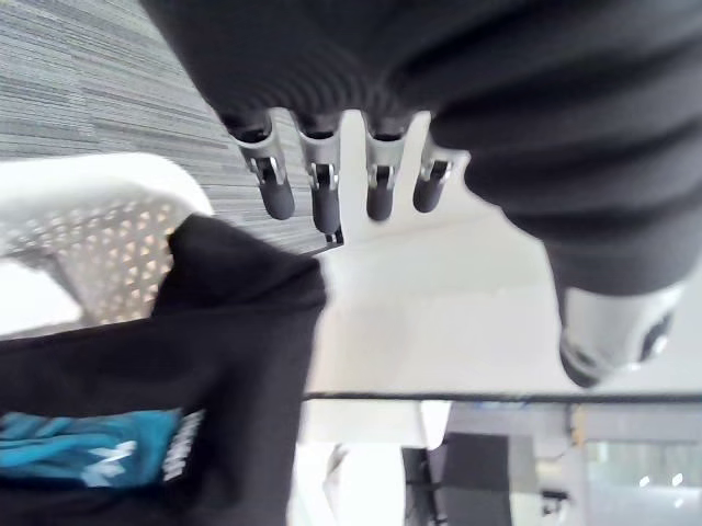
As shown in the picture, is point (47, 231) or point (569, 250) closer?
point (569, 250)

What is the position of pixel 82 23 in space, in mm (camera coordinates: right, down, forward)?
(-595, -534, 702)

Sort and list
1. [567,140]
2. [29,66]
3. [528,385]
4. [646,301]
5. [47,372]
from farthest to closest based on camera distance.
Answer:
[29,66], [528,385], [47,372], [646,301], [567,140]

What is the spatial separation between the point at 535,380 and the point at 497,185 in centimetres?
26.8

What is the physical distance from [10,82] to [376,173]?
80.9cm

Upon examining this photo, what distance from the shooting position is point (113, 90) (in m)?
0.75

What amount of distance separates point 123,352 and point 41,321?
94 mm

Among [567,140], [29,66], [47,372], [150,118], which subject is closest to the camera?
[567,140]

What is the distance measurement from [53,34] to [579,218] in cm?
98.9

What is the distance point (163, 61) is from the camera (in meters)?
0.88

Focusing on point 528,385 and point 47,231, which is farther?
point 528,385

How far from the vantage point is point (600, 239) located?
64 millimetres

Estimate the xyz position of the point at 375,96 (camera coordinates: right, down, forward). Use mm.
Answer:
(3, -37, 71)

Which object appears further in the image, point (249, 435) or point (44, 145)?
point (44, 145)

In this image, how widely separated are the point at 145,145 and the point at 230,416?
861 millimetres

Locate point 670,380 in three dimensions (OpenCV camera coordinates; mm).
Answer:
(229, 80, 244)

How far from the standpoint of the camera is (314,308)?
169 mm

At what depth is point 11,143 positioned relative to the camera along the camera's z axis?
579 millimetres

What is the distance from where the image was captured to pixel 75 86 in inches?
26.73

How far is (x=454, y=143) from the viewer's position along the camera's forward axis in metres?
0.07

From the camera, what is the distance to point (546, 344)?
0.927 ft

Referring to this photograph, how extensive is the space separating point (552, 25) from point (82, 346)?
0.672 feet

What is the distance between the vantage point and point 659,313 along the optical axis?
80 mm
